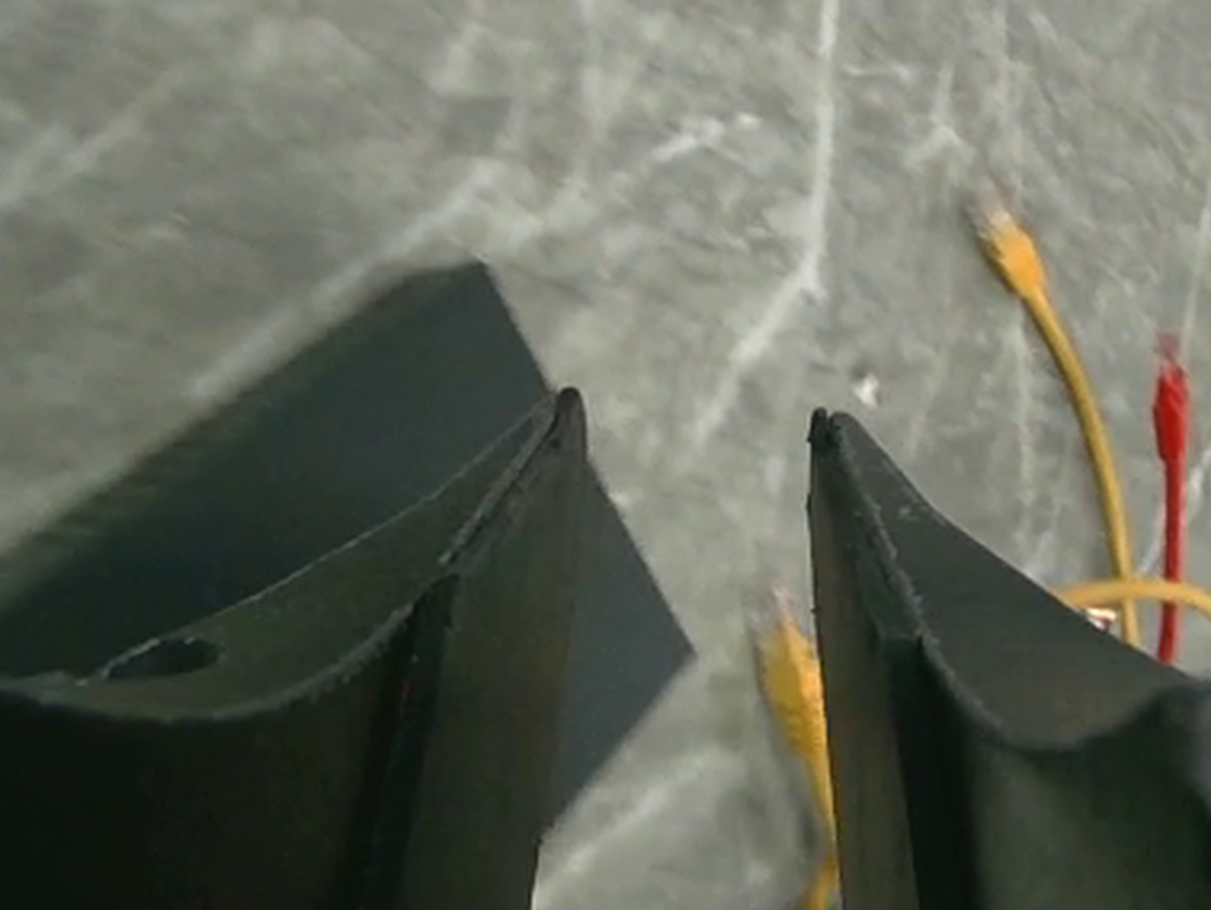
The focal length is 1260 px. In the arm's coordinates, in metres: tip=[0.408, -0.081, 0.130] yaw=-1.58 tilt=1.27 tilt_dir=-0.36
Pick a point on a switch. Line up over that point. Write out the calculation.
Switch: pixel (354, 450)
Where the gripper would land: (306, 468)
Error right in the picture ≈ 0.008 m
Error up in the picture ≈ 0.004 m
Picture right, in the arm's axes = (cos(yaw), sin(yaw)) = (cos(-1.58), sin(-1.58)) = (-0.009, -1.000)
Picture up, in the arm's axes = (-sin(yaw), cos(yaw)) = (1.000, -0.009)
Move = error right × picture right + error up × picture up = 0.008 × (-0.009, -1.000) + 0.004 × (1.000, -0.009) = (0.004, -0.008) m
Target = tip + move = (0.408, -0.081) + (0.004, -0.008) = (0.412, -0.089) m
Distance to move = √(0.004² + (-0.008)²) = 0.009 m
Lined up already (within 0.02 m)? 0.009 < 0.02, so yes
